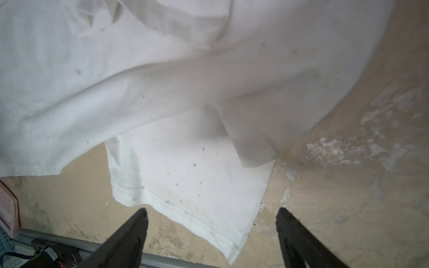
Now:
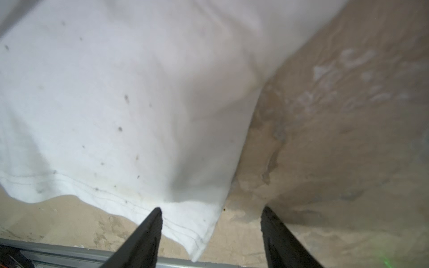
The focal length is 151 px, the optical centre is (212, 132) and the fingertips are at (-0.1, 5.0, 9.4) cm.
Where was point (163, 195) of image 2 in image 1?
[213, 210]
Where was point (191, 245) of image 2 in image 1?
[228, 251]
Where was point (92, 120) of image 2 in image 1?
[179, 158]
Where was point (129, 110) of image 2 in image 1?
[203, 155]
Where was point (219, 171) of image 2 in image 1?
[253, 195]
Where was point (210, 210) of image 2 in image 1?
[244, 223]
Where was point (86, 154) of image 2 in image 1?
[168, 178]
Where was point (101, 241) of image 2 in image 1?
[154, 245]
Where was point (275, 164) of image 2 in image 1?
[288, 194]
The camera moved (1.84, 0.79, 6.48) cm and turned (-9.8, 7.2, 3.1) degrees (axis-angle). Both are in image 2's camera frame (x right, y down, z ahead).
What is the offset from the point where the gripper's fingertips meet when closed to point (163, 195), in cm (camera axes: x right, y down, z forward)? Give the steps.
In image 1: (213, 210)
Lens distortion: small
Corrected for the turn = (213, 210) rotated by (9.8, -7.2, -3.1) degrees = (198, 180)
Disparity in x = 198 − 163 = 35 px
Pixels from centre = 198 − 212 = -14 px
Depth = (focal length × move right − pixels from centre × move ahead) / disparity = (151 × 1.84 − (-14) × 6.48) / 35 = (277.84 − (-90.72)) / 35 = 368.56 / 35 = 10.5 cm
Right of the camera ≈ -3.4 cm
Down from the camera ≈ 4.1 cm
Offset = (right, down, depth) − fingertips = (-3.4, 4.1, 10.5) − (-0.1, 5.0, 9.4) = (-3.3, -0.9, 1.1) cm
Is that point where the fingertips would close? maybe
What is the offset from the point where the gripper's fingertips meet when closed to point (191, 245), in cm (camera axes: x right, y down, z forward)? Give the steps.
In image 1: (228, 251)
Lens distortion: small
Corrected for the turn = (228, 251) rotated by (9.8, -7.2, -3.1) degrees = (213, 213)
Disparity in y = 213 − 245 = -32 px
Pixels from centre = 213 − 132 = 81 px
Depth = (focal length × move down − pixels from centre × move ahead) / disparity = (151 × 0.79 − 81 × 6.48) / (-32) = (119.29 − 524.88) / (-32) = -405.59 / (-32) = 12.7 cm
Right of the camera ≈ -1.7 cm
Down from the camera ≈ 8.9 cm
Offset = (right, down, depth) − fingertips = (-1.7, 8.9, 12.7) − (-0.1, 5.0, 9.4) = (-1.6, 3.9, 3.3) cm
Is that point where the fingertips would close? no
